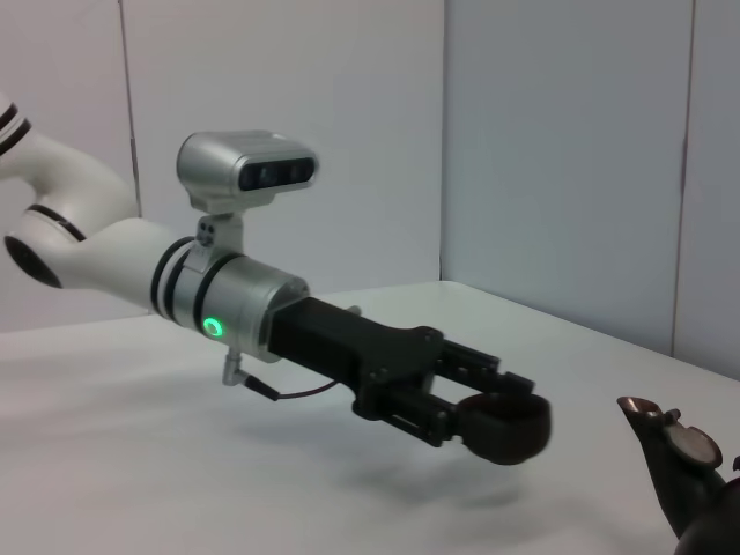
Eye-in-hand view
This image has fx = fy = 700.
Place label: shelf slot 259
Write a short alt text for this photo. White robot arm gripping a small dark object
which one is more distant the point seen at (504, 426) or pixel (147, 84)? pixel (147, 84)
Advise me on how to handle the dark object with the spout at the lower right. Keep it upright and move it slowly, in case there is liquid inside that could spill from the spout.
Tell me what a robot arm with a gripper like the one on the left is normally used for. It is normally used to pick up, move and place objects automatically.
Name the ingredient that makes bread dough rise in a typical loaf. Yeast
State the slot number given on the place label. The label gives slot number 259.
